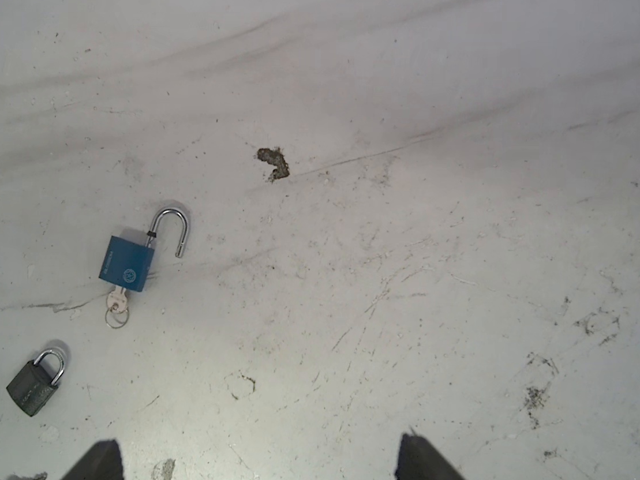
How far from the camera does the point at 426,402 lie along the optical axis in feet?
1.007

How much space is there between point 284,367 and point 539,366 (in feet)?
0.607

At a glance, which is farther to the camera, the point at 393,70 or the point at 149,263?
the point at 393,70

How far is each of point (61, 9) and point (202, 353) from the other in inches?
12.59

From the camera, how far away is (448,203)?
322 millimetres

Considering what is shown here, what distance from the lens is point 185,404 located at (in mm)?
297

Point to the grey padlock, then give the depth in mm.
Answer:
(34, 383), 281 mm

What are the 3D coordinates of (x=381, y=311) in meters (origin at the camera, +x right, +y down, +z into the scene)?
(0.044, 0.051, 0.312)

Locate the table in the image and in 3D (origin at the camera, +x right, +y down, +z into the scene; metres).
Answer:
(487, 81), at (0.128, -0.118, 0.332)

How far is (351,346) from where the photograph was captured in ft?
1.010

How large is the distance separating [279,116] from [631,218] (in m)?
0.271

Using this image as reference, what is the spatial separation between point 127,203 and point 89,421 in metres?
0.171

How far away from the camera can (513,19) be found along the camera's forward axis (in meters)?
0.337

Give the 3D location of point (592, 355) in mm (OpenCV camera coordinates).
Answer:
(190, 77, 316)

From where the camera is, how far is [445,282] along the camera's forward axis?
316 millimetres

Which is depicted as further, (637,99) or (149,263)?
(637,99)

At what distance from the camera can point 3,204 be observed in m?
0.304

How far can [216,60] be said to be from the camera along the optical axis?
1.063ft
